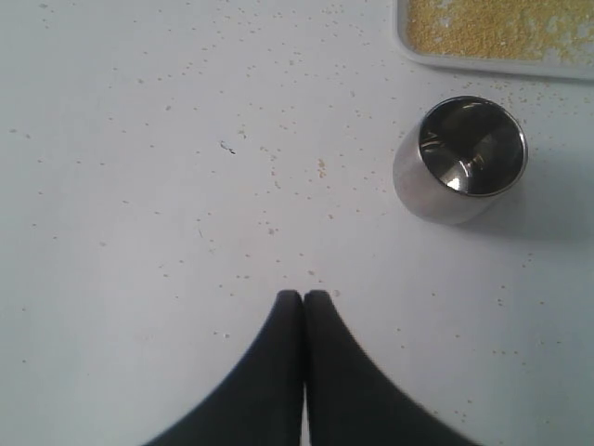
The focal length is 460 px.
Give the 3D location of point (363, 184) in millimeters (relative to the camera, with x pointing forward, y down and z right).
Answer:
(345, -14, 51)

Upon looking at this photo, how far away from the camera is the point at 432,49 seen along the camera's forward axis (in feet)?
1.235

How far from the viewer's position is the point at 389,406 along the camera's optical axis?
0.068m

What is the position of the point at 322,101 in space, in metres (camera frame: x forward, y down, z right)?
(0.365, -0.080, 0.021)

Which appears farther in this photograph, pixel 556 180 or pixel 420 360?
pixel 556 180

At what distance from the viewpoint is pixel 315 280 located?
0.321m

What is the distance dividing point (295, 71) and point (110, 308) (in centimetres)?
22.6

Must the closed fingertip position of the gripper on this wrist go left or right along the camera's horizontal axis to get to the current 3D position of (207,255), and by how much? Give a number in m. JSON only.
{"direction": "left", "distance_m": 0.064}

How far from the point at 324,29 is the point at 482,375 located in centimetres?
29.0

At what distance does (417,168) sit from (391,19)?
0.164 meters

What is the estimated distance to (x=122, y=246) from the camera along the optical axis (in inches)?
12.77

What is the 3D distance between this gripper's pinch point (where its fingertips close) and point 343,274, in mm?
207

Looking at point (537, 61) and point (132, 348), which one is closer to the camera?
point (132, 348)

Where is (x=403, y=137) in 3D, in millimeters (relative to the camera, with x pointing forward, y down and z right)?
(358, -50, 84)

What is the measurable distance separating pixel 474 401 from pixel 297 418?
0.891ft

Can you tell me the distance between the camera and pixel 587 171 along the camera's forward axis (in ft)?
1.158

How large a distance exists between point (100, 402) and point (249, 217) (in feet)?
0.497

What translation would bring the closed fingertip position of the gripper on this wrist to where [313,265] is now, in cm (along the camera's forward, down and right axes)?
(20.5, 1.3, 1.1)

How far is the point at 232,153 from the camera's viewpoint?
1.145 ft

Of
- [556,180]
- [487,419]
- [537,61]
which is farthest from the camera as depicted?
[537,61]

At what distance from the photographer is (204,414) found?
0.217ft

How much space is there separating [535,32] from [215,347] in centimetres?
35.6

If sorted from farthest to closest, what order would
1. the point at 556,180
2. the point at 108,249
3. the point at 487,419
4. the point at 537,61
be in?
the point at 537,61 > the point at 556,180 > the point at 108,249 > the point at 487,419

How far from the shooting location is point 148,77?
367 millimetres

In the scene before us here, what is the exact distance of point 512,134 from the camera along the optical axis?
0.282 meters

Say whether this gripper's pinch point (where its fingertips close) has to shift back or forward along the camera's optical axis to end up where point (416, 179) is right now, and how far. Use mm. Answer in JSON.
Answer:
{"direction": "forward", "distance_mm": 166}

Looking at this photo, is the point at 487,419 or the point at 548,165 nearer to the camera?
the point at 487,419
